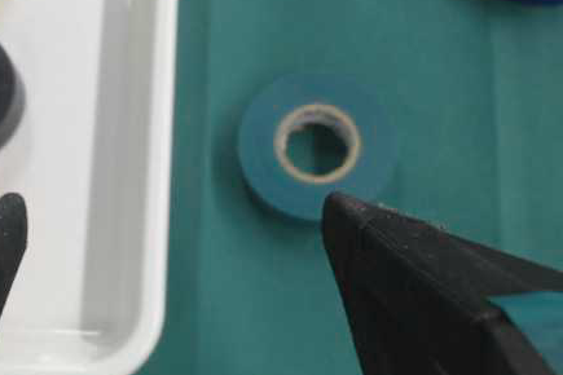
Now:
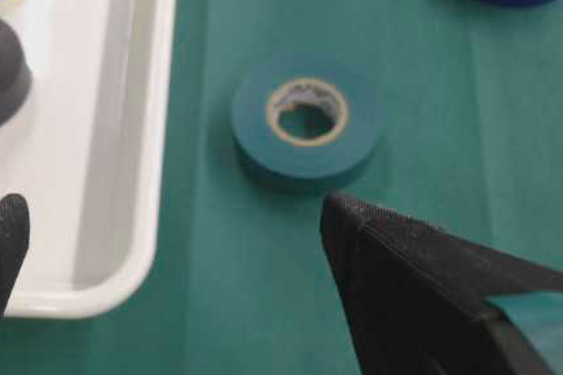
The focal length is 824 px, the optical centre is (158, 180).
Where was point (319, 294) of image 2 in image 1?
[328, 339]
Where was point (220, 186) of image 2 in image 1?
[227, 221]
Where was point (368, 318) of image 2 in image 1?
on the gripper
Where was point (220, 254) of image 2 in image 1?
[228, 296]
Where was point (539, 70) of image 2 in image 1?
[562, 83]
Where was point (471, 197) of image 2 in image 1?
[485, 231]
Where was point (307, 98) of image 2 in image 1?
[317, 126]
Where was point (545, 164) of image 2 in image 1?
out of view
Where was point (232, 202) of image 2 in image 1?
[240, 238]
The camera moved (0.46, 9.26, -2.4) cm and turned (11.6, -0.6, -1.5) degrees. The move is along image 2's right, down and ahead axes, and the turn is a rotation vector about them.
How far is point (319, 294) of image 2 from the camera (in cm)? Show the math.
Same point in image 1: (328, 339)
Lens distortion: small
Corrected for the turn = (328, 339) rotated by (-11.6, 0.6, 1.5) degrees = (341, 527)
Shift in y = 527 − 294 = 233 px
Pixels from centre = 527 − 180 = 347 px
Depth = (focal length × move down − pixels from centre × move ahead) / shift = (824 × 9.26 − 347 × (-2.4)) / 233 = (7630.24 − (-832.8)) / 233 = 8463.04 / 233 = 36.3 cm
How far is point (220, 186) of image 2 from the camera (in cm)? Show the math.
Same point in image 1: (227, 221)
Lens distortion: small
Corrected for the turn = (227, 221) rotated by (-11.6, 0.6, 1.5) degrees = (235, 394)
Shift in y = 394 − 186 = 208 px
Pixels from centre = 394 − 180 = 214 px
Depth = (focal length × move down − pixels from centre × move ahead) / shift = (824 × 9.26 − 214 × (-2.4)) / 208 = (7630.24 − (-513.6)) / 208 = 8143.84 / 208 = 39.2 cm
